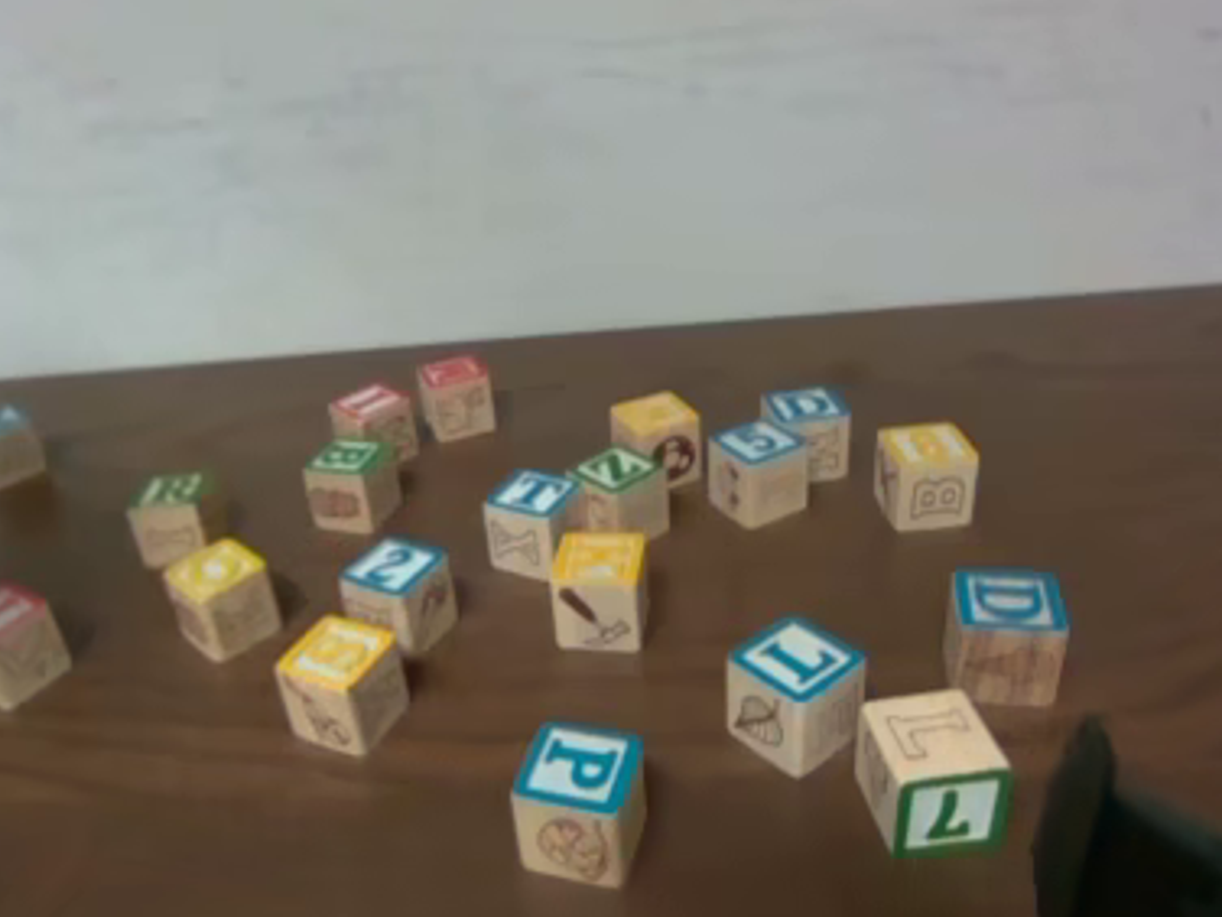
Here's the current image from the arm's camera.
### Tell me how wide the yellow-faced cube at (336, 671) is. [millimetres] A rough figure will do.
47 mm.

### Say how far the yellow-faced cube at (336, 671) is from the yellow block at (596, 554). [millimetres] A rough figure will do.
99 mm.

